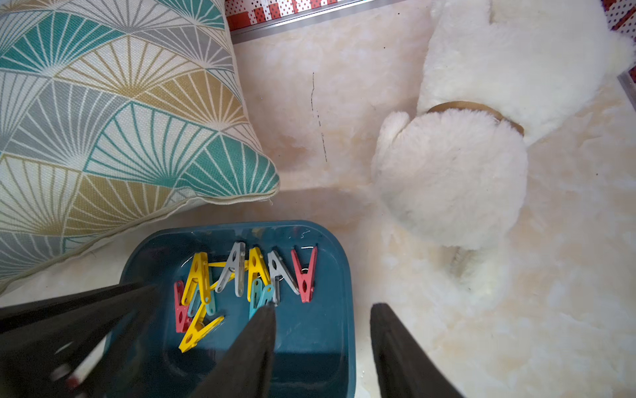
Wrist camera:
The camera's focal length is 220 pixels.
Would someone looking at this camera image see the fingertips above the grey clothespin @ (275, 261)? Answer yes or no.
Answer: No
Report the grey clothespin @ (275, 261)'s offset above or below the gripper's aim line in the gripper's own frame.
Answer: Down 9.8 cm
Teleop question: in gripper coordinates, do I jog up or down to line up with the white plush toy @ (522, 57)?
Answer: Up
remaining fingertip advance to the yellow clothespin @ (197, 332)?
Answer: 10.1 cm
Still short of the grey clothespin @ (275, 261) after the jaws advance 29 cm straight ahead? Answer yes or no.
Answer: No
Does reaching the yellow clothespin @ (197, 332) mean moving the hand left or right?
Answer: Left
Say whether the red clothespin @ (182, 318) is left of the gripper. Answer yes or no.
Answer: Yes
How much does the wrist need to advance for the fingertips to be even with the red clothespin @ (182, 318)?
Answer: 11.4 cm
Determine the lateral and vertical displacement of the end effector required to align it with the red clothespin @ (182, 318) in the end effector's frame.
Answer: Left 16.8 cm, then down 15.5 cm
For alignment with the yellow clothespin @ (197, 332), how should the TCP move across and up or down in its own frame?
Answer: Left 14.4 cm, then down 15.9 cm
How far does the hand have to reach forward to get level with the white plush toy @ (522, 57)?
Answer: 14.2 cm
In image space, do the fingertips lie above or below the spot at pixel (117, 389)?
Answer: Above
